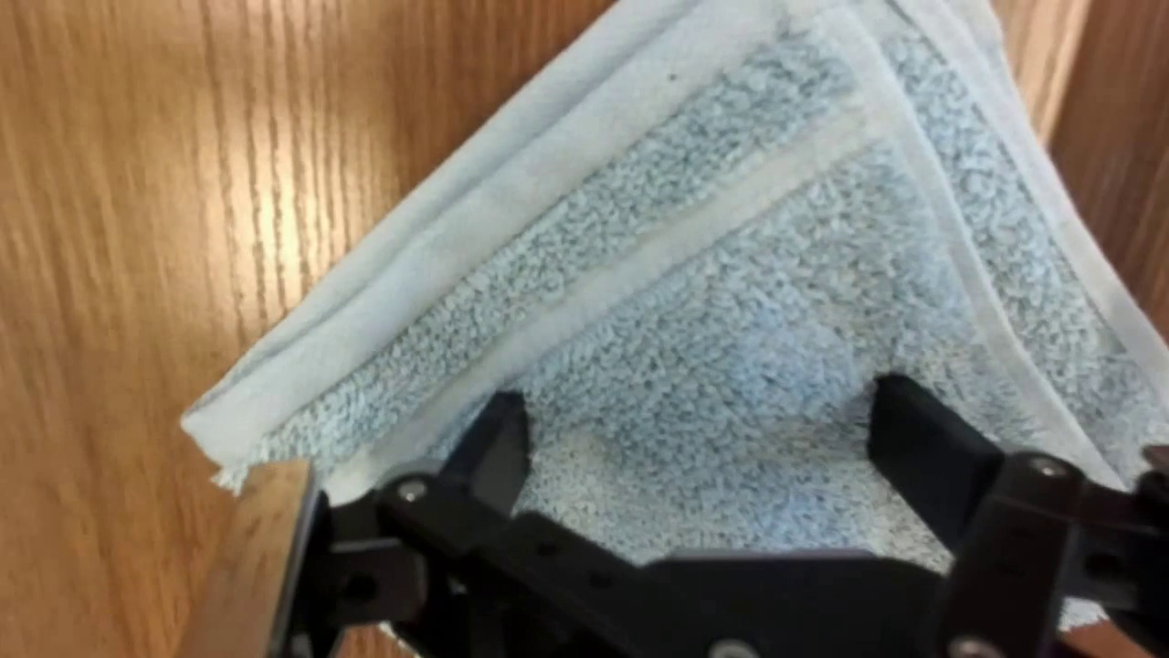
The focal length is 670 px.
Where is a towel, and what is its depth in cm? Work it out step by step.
Pixel: (749, 220)
Opposite edges: (319, 284), (1121, 284)
Span in pixels = 1121 - 319 = 802 px
Real span ≈ 17.1 cm
Distance = focal length * real span / span in pixels = 670 * 17.1 / 802 = 14.3 cm
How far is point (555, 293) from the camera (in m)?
0.144
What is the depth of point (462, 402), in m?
0.152
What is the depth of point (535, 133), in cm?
13.5
